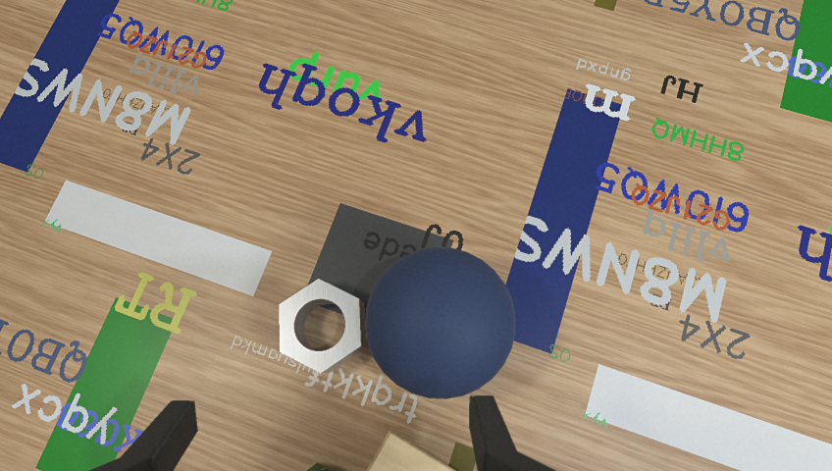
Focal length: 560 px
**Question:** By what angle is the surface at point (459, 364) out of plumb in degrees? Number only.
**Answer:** 53

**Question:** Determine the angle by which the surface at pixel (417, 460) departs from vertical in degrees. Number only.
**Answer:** 80

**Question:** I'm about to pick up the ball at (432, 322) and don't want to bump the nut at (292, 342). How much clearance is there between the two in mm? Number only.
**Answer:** 6

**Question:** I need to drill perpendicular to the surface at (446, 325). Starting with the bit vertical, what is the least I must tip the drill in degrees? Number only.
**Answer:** 9

